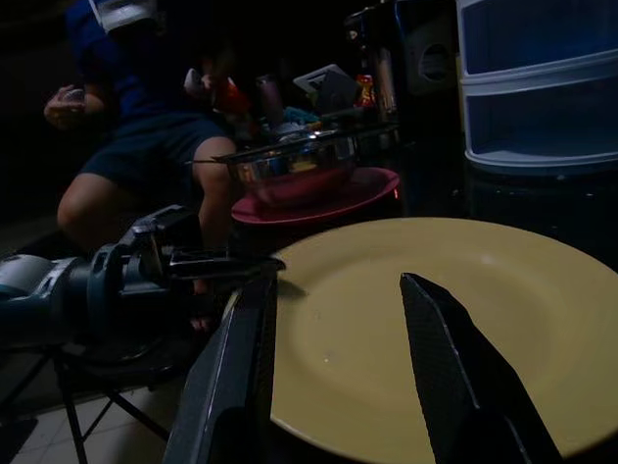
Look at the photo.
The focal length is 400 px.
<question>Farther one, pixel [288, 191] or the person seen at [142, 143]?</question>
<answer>person seen at [142, 143]</answer>
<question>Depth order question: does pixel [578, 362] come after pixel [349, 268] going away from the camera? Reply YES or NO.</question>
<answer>NO</answer>
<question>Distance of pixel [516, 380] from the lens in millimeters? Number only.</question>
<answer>72</answer>
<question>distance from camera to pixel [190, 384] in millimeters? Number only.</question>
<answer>71</answer>
